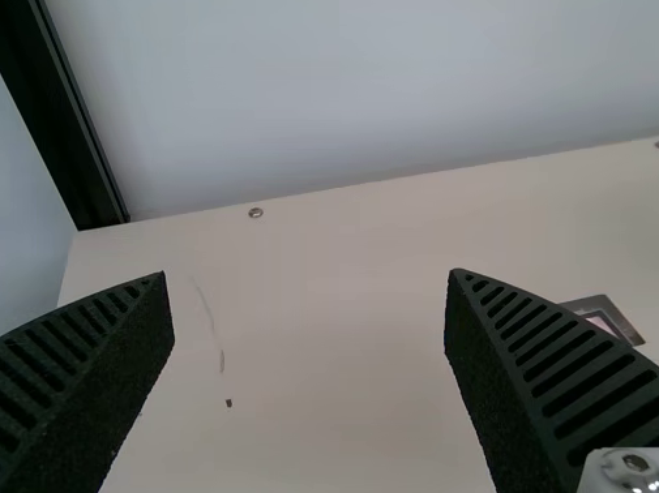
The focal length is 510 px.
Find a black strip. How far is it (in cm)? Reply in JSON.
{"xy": [4, 3], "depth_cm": 34.4}
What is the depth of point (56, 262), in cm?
53.9
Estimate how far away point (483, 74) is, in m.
0.50
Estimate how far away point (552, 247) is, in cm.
43.1
